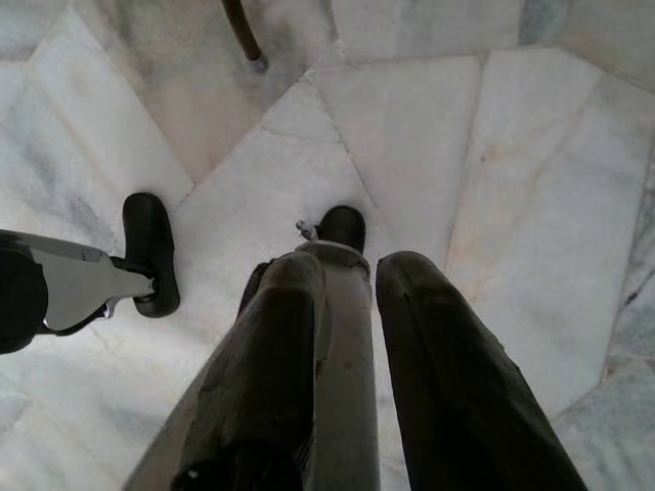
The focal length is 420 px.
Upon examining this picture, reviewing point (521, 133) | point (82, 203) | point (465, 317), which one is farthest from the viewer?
point (82, 203)

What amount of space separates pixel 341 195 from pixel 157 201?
0.29 m

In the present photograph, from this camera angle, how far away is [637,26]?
21.50 inches

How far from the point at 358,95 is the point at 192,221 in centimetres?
31.8

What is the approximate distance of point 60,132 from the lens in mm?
635

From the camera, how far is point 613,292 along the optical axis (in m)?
0.61

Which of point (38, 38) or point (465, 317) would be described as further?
point (38, 38)

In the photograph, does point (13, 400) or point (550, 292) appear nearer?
point (550, 292)

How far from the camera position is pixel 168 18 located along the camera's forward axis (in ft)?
1.94

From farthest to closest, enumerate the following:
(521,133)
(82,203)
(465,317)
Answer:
(82,203) > (521,133) > (465,317)

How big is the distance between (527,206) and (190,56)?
539mm

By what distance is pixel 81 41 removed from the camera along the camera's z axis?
60.6 centimetres

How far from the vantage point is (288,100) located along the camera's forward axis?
1.965ft

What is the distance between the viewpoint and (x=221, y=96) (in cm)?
60.6

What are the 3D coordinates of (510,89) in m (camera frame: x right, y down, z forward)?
(0.256, -0.216, 0.571)

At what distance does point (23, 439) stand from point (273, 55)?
2.675 ft

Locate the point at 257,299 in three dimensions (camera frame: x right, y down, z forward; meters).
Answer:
(-0.013, 0.010, 0.076)

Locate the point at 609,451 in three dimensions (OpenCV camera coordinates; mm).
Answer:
(448, 330, 649)

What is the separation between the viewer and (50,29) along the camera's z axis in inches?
23.87

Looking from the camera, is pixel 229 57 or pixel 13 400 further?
pixel 13 400

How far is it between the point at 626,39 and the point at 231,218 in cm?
60.8

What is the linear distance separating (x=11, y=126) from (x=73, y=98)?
113 millimetres

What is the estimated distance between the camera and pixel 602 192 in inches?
23.00
